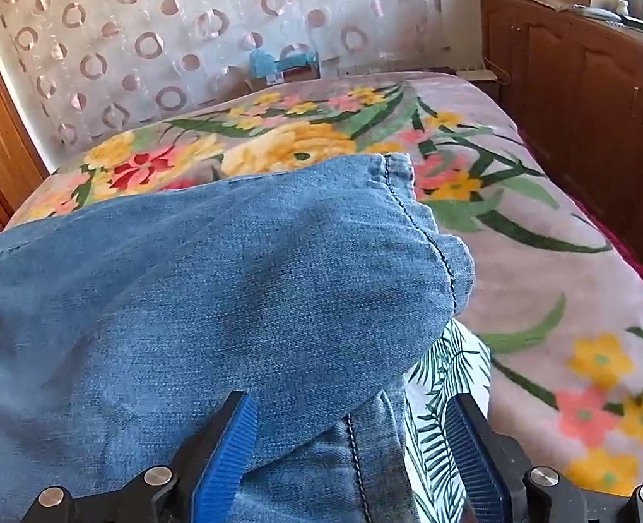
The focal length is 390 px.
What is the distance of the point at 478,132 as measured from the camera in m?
0.849

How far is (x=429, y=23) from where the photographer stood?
1543 mm

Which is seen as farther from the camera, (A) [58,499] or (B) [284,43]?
(B) [284,43]

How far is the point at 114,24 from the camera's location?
1450mm

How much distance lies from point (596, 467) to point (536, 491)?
38.8cm

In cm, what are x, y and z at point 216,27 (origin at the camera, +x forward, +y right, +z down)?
(155.8, -49.1, -108.3)

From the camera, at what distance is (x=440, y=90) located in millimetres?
1044

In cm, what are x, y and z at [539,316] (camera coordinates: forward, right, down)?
(47.4, 29.3, 6.9)

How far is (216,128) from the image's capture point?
109.0 cm

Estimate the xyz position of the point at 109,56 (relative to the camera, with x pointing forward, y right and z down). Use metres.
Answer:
(1.555, -1.038, -1.023)

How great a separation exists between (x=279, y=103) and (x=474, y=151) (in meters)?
0.624

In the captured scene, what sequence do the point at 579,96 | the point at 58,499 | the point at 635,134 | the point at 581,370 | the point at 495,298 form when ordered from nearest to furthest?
the point at 58,499, the point at 581,370, the point at 495,298, the point at 635,134, the point at 579,96

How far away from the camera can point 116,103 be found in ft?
5.672

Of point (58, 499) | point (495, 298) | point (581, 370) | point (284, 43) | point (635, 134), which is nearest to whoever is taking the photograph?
point (58, 499)

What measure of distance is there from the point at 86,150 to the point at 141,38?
70.9cm

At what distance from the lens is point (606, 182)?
1.005 m

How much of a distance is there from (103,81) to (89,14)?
37.6cm

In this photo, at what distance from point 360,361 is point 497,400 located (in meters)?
0.354

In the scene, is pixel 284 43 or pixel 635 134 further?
pixel 284 43

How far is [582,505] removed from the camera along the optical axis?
55 mm

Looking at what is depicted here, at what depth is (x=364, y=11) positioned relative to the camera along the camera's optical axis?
5.000ft

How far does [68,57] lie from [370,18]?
1.468m

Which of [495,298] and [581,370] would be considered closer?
[581,370]
